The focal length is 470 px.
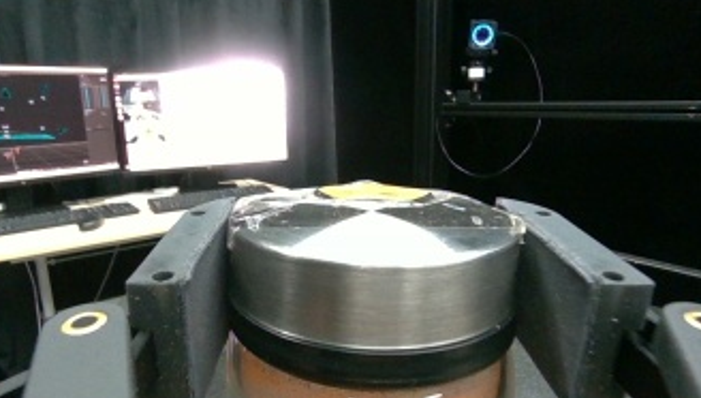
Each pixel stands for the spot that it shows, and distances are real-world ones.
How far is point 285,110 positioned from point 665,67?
4.155 ft

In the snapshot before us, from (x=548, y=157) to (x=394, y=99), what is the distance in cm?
48.4

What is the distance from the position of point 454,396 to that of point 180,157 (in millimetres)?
1772

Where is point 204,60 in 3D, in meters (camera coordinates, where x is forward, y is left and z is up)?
(1.824, 0.585, 0.549)

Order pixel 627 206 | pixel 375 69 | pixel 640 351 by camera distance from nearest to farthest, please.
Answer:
pixel 640 351 → pixel 627 206 → pixel 375 69

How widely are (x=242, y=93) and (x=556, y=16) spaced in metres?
1.109

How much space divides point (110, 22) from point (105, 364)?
188.2 centimetres

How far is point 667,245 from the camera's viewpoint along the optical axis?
3.253 ft

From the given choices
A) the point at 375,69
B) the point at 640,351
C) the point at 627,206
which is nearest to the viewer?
the point at 640,351

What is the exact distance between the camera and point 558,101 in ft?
3.675

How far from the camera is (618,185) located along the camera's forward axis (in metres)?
1.061

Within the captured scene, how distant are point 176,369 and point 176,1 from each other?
1.935m

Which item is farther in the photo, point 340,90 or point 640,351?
point 340,90

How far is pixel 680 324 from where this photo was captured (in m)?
0.068

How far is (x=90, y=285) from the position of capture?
1.565m

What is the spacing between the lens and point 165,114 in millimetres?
1668

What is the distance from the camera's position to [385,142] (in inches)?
59.11

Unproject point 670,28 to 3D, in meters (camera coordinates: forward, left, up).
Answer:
(0.987, -0.647, 0.345)

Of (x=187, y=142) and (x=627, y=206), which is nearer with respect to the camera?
(x=627, y=206)

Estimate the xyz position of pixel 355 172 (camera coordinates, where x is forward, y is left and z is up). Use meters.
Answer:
(1.633, -0.016, 0.093)

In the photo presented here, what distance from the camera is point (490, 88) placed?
1.349 metres

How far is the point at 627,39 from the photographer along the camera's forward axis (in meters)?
1.051

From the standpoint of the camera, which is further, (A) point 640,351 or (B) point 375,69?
(B) point 375,69
